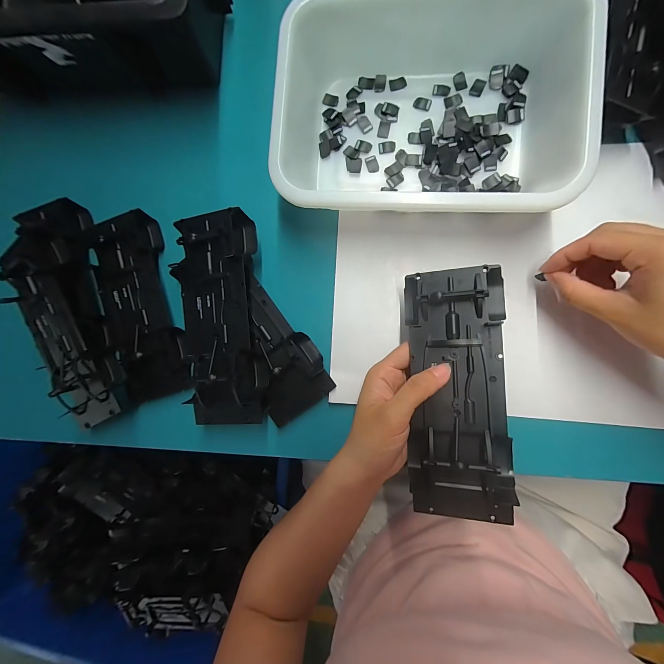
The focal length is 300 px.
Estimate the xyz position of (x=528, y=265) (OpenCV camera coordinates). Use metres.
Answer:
(0.183, -0.062, 0.276)

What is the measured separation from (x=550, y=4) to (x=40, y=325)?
53.1 cm

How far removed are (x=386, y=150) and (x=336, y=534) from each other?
0.366 m

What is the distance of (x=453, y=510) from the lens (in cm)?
23.2

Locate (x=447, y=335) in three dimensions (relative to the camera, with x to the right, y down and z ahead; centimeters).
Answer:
(9.2, 0.2, 23.7)

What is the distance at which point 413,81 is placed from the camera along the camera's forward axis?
0.295 m

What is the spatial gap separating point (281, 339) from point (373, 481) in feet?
0.492

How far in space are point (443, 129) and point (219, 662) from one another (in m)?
0.524

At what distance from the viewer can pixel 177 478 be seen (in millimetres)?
507

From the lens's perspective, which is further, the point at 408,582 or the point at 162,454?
the point at 162,454

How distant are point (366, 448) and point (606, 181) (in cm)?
32.5

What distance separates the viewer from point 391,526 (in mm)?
358

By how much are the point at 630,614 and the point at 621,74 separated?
0.520 m

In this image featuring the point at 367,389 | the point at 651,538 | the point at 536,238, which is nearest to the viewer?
the point at 367,389

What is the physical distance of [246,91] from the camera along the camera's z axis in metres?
0.331

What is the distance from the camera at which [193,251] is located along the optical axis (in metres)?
0.272

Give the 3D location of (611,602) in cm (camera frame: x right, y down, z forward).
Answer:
(30.4, 29.3, 32.3)

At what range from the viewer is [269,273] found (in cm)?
31.0

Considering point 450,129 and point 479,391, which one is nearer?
point 479,391

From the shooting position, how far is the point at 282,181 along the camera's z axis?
0.245m

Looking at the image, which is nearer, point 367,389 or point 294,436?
point 367,389

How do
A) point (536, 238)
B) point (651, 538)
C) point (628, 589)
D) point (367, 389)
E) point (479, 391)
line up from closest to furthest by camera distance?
1. point (479, 391)
2. point (367, 389)
3. point (536, 238)
4. point (628, 589)
5. point (651, 538)

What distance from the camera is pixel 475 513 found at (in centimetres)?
22.7
